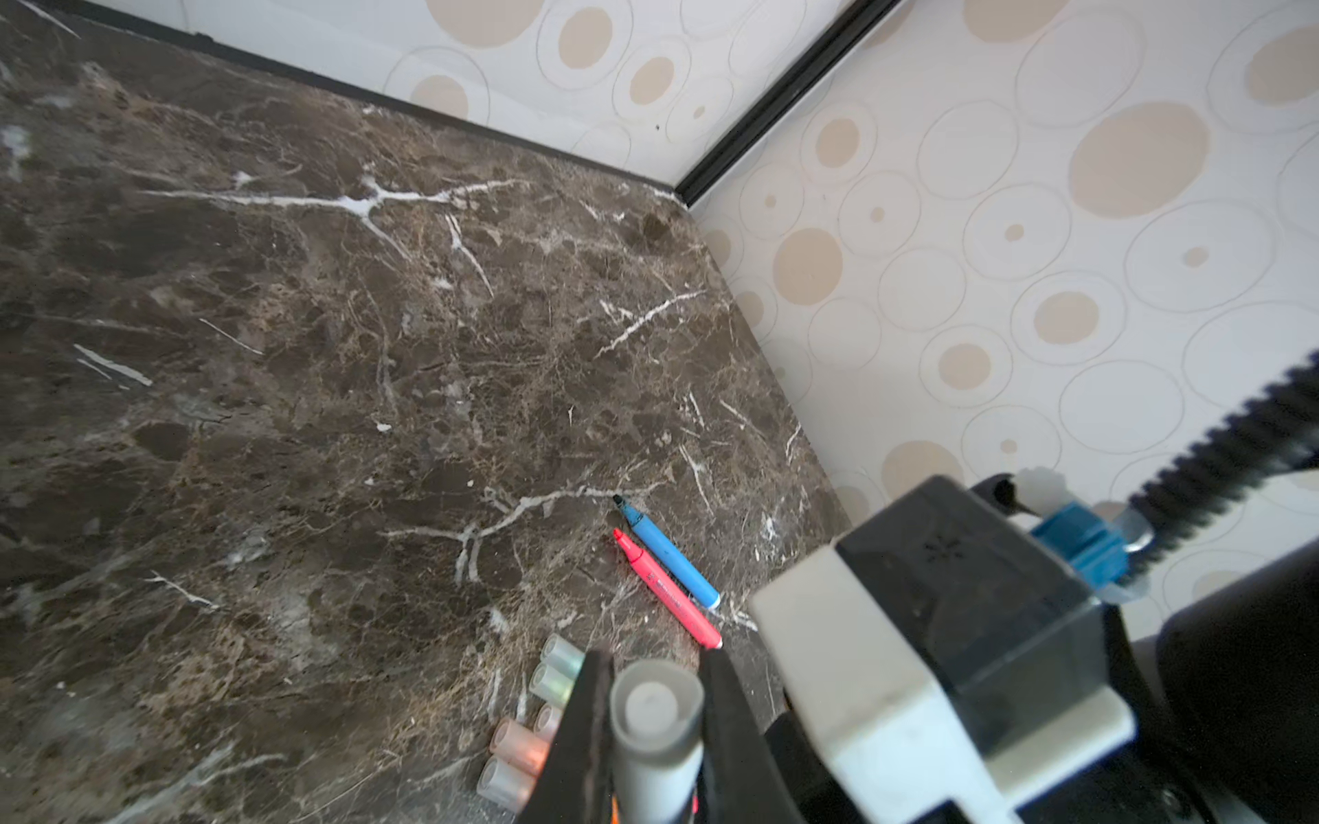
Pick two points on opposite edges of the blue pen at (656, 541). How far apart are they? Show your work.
Real span ≈ 12.1 cm
Edge pixels: (614, 495), (716, 606)
Span in pixels = √((716 − 614)² + (606 − 495)²) = 151 px
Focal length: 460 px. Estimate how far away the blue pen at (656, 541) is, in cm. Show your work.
Depth = focal length × real span ÷ span in pixels = 460 × 12.1 ÷ 151 = 36.9 cm
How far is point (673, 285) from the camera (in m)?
0.58
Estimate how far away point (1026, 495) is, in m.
0.10
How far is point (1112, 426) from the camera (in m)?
0.54
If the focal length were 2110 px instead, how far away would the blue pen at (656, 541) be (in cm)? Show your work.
Depth = focal length × real span ÷ span in pixels = 2110 × 12.1 ÷ 151 = 169.1 cm
